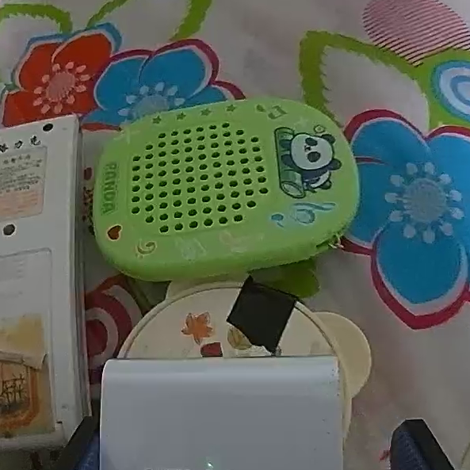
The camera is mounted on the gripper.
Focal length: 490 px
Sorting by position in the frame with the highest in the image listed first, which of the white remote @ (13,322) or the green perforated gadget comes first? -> the green perforated gadget
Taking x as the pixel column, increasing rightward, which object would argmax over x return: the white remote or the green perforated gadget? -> the green perforated gadget
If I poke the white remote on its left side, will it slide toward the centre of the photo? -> yes
